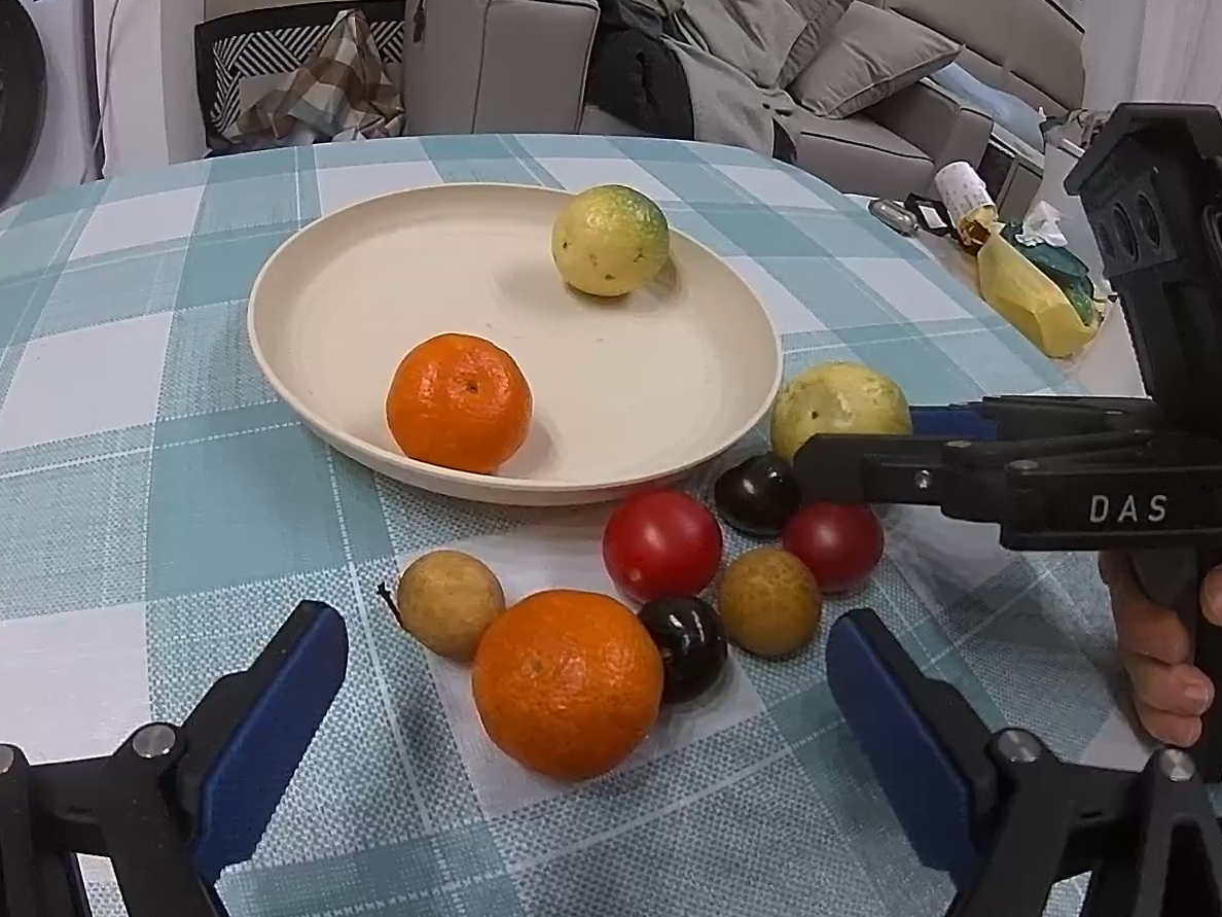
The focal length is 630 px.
For a two-finger grasp, how wide is the green-yellow fruit near (609, 242) in inches? 1.9 inches
Measure how far the green-yellow fruit near (609, 242) and the loose orange near (567, 680) are from each other. Use inches. 7.0 inches
